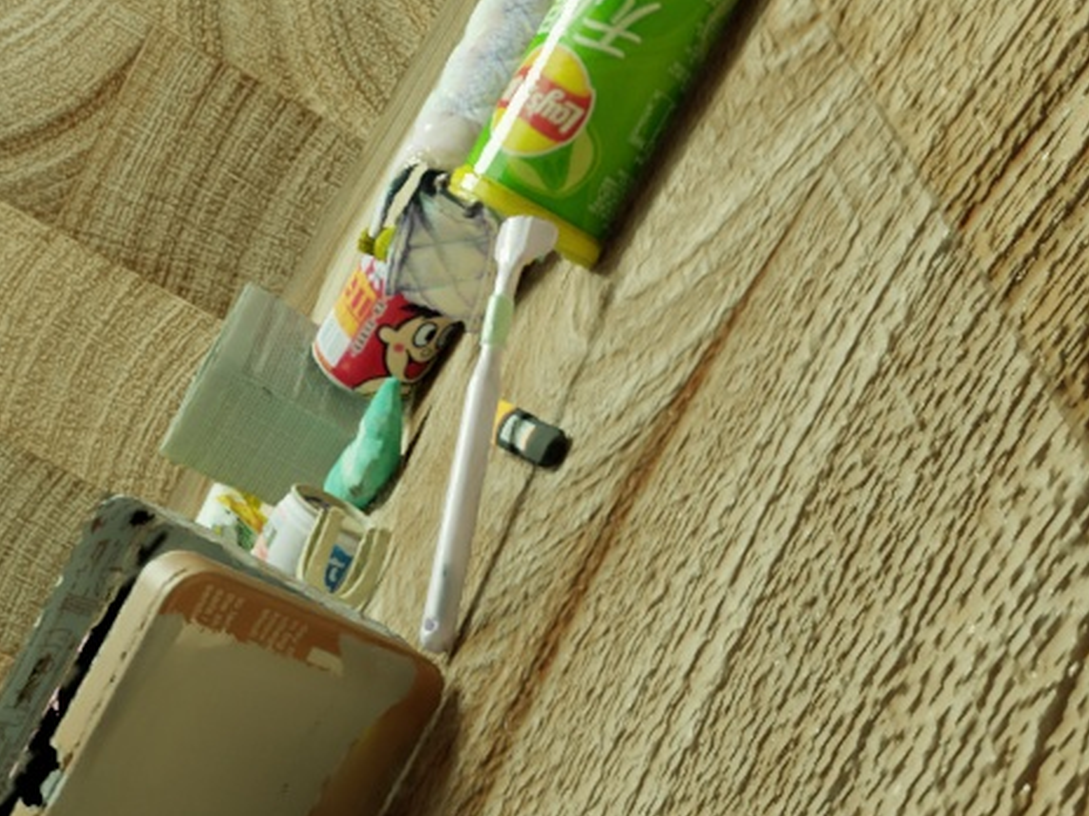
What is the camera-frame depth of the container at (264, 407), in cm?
126.7
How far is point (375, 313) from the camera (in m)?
1.184
